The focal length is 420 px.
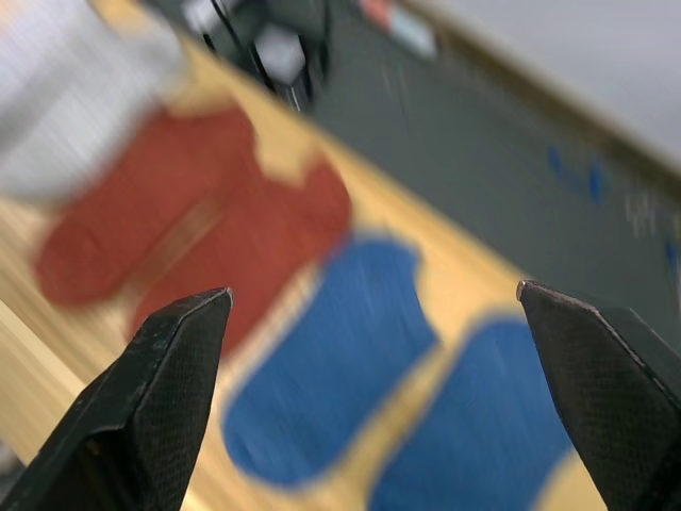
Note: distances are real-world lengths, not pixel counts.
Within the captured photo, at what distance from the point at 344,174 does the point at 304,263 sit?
79mm

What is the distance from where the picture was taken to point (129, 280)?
0.299 meters

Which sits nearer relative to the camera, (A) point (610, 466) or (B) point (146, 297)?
(A) point (610, 466)

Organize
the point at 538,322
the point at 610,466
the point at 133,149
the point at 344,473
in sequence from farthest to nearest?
the point at 133,149
the point at 344,473
the point at 538,322
the point at 610,466

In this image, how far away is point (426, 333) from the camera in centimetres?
28.8

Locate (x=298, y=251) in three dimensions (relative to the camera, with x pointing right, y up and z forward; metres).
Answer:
(-0.031, 0.001, 0.309)

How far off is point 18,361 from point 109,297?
0.072 metres

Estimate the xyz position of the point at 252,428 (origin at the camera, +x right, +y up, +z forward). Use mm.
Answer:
(-56, -113, 267)

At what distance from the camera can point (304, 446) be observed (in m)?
0.264

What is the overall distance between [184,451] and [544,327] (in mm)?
79

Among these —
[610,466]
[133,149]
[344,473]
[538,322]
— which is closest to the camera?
[610,466]

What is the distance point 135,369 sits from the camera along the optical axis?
6.5cm

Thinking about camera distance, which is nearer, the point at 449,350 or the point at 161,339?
the point at 161,339

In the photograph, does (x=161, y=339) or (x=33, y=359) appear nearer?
(x=161, y=339)

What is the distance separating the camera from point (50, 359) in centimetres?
28.4

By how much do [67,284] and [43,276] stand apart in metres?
0.020

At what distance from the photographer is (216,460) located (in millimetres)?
261

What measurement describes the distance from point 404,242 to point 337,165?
0.270ft

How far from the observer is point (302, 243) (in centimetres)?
31.1

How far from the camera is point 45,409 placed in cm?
27.1

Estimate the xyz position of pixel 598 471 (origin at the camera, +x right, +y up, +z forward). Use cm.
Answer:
(4.5, -3.8, 7.2)

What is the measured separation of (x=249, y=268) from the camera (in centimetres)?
30.5

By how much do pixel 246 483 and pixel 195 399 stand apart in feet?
0.708
